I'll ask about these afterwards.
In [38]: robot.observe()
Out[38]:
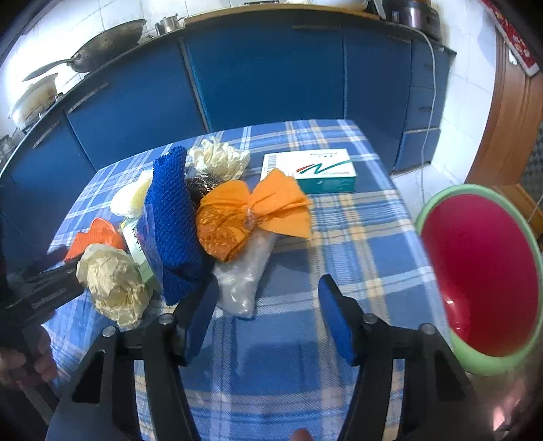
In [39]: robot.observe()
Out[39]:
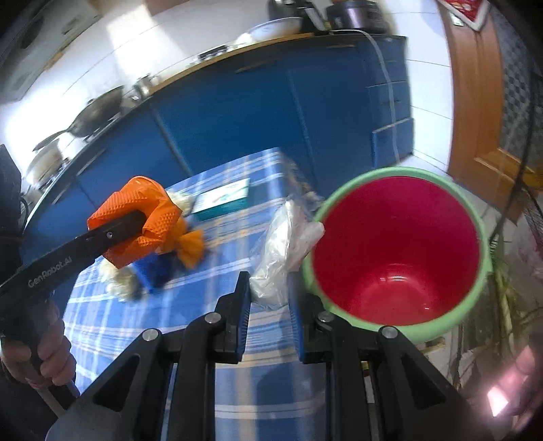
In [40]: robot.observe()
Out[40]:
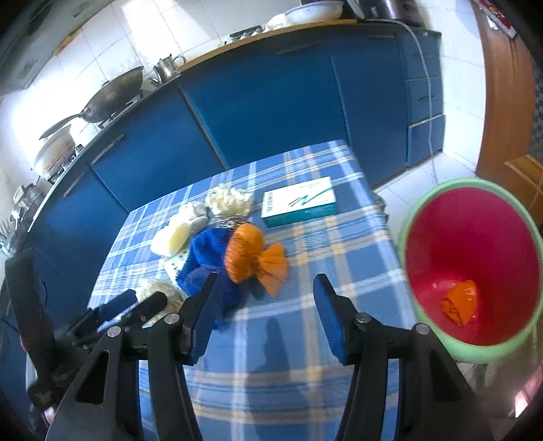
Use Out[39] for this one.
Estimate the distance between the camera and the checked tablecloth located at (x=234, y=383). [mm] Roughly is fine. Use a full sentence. By my estimate, the checked tablecloth located at (x=234, y=383) is 135 mm from the camera.
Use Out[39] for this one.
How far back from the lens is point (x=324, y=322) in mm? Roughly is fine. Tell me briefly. The z-distance from the camera to point (x=324, y=322) is 73 mm.
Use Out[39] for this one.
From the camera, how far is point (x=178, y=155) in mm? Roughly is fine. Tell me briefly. Looking through the camera, point (x=178, y=155) is about 636 mm away.
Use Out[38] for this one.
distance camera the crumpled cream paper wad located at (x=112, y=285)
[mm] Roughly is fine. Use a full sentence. The camera sees the crumpled cream paper wad located at (x=112, y=285) at a depth of 102 mm.
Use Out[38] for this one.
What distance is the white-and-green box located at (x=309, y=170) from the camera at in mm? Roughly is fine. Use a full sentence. Measured from the camera, the white-and-green box located at (x=309, y=170) is 188 mm away.
